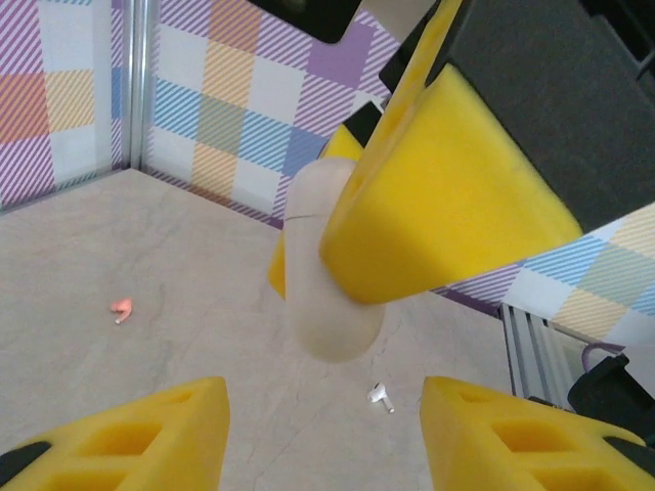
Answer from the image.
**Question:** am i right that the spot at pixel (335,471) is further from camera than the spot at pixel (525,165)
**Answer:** yes

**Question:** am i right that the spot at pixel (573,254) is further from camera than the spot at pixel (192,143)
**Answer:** no

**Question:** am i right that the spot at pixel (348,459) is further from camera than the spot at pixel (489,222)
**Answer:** yes

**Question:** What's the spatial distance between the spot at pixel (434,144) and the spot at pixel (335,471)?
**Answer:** Somewhere around 0.367 metres.

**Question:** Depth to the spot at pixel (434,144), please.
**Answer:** Its depth is about 0.067 metres.

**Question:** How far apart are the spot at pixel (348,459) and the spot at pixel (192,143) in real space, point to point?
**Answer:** Around 0.602 metres.

